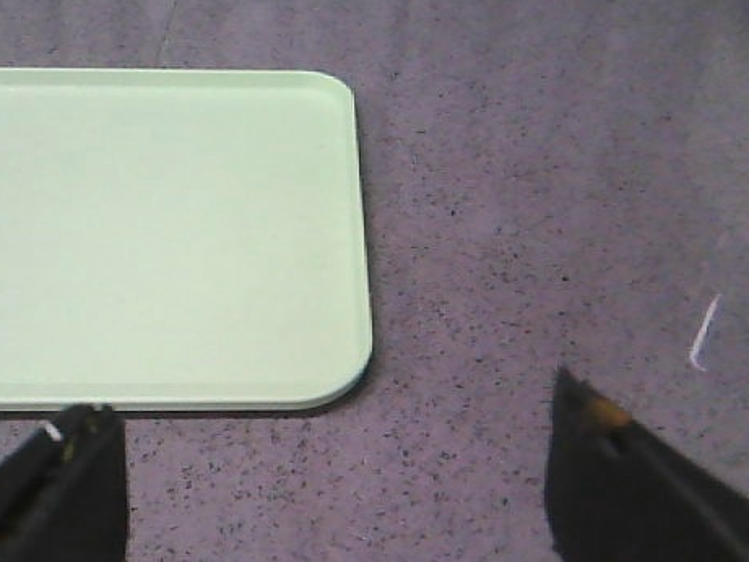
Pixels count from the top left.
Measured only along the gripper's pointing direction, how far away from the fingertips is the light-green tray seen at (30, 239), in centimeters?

Roughly 28.1 centimeters ahead of the tips.

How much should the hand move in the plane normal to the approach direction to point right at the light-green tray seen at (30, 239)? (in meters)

The gripper should go 0.149 meters to the left and 0.073 meters down.

